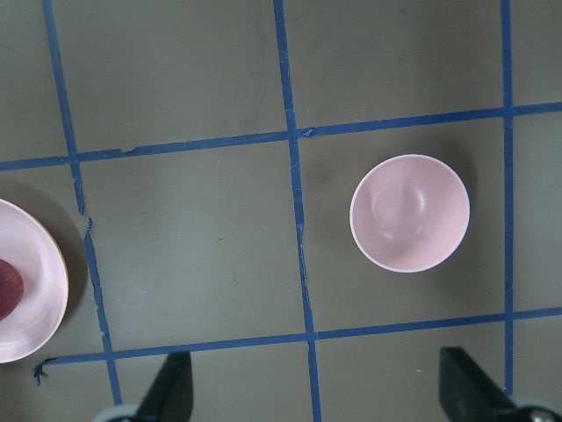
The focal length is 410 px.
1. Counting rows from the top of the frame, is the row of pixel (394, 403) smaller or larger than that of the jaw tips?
larger
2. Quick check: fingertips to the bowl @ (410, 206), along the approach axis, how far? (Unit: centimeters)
about 29.7 cm
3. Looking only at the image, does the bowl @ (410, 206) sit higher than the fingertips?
yes
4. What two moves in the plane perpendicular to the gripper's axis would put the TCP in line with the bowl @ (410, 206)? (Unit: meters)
right by 0.126 m, up by 0.034 m
